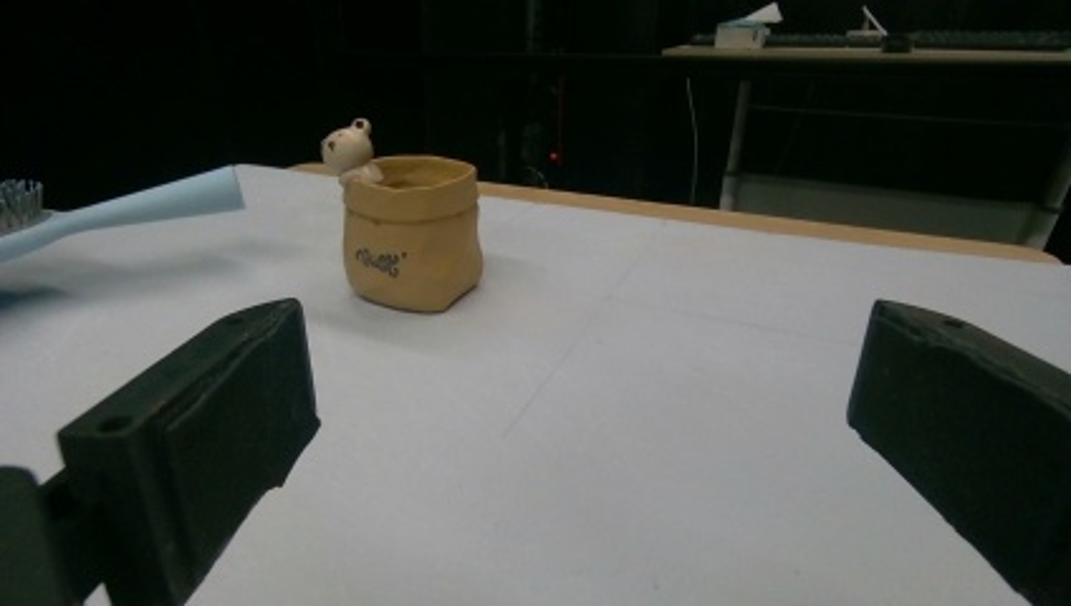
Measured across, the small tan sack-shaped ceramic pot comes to 0.08 metres.
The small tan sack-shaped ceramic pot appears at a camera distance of 0.30 metres.
